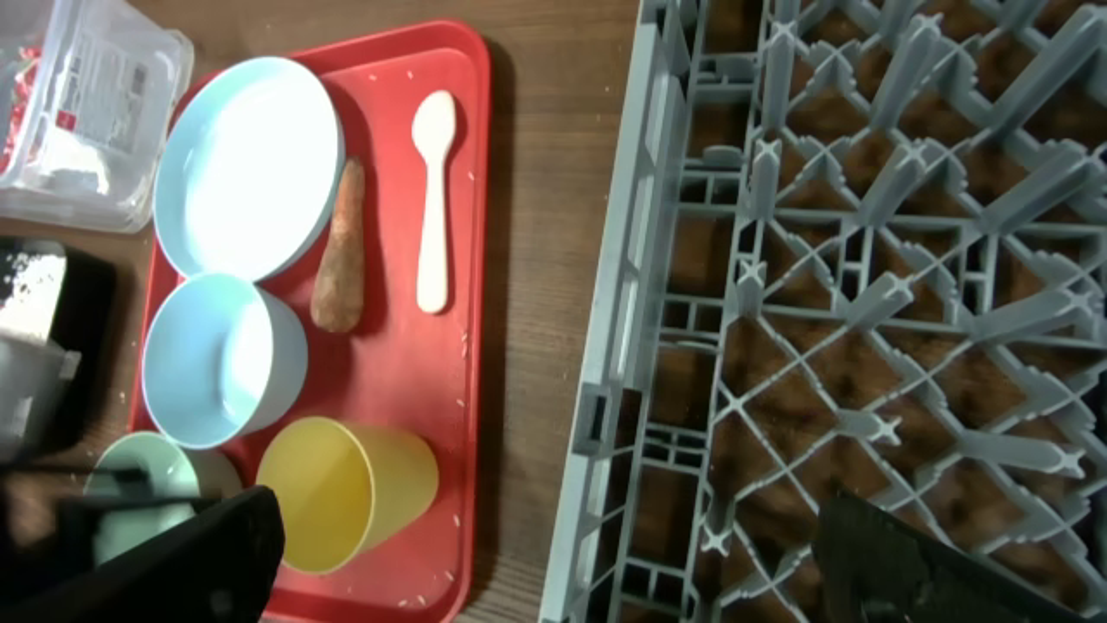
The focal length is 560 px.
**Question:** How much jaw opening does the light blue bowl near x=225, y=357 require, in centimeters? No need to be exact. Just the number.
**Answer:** 12

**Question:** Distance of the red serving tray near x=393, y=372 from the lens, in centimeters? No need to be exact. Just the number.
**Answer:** 37

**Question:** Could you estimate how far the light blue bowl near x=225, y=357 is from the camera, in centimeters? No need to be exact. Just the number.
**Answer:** 42

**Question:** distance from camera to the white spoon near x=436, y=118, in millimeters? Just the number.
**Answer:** 391

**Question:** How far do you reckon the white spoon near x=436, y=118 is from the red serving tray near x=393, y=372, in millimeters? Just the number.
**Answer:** 178

